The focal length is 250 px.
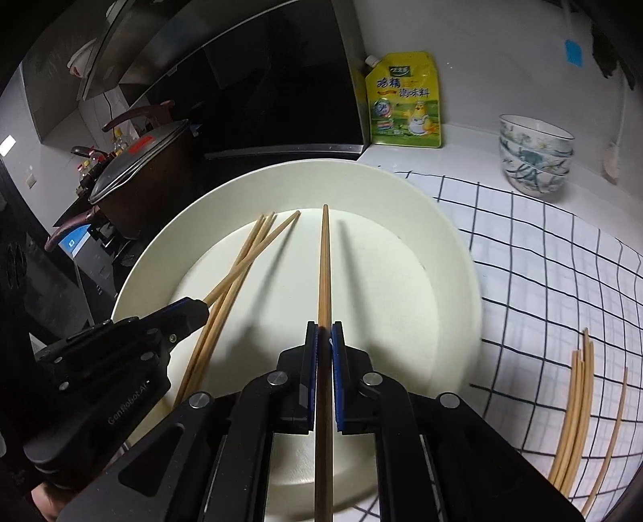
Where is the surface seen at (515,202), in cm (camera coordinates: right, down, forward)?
(23.3, -8.7, 22.3)

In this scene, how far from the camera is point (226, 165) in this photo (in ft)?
1.682

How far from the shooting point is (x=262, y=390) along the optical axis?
6.9 cm

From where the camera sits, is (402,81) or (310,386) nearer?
(310,386)

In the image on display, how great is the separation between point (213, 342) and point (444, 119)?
471 mm

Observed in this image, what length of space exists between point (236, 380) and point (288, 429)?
126 millimetres

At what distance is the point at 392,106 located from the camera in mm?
338

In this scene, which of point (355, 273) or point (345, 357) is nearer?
point (345, 357)

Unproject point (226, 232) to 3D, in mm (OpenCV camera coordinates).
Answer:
(-114, -49, 275)

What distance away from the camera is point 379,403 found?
0.067 meters

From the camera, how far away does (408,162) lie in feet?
1.121

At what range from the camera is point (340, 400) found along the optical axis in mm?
70

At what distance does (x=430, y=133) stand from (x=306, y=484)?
47.5 cm

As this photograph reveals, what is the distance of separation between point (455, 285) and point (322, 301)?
0.082 meters

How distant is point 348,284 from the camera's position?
0.664 ft

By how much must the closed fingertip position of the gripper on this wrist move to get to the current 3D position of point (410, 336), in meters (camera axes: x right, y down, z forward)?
(0.060, 0.008, 0.034)

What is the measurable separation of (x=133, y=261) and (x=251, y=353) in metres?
0.254

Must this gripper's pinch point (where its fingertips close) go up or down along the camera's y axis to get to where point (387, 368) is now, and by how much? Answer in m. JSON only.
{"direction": "down", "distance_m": 0.027}

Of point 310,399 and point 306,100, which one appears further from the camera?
point 306,100

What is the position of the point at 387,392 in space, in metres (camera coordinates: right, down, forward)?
(0.020, 0.037, 0.069)

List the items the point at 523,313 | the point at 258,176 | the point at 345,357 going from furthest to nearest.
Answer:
the point at 258,176
the point at 523,313
the point at 345,357

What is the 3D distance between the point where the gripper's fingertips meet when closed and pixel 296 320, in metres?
0.066

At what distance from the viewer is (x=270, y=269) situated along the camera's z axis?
23.0cm

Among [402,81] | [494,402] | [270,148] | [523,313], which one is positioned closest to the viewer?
[494,402]

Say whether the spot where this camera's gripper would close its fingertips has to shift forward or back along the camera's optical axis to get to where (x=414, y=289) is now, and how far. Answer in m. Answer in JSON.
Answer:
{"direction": "forward", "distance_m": 0.055}

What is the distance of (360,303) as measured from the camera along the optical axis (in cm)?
18.9

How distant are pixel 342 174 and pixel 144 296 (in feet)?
0.775
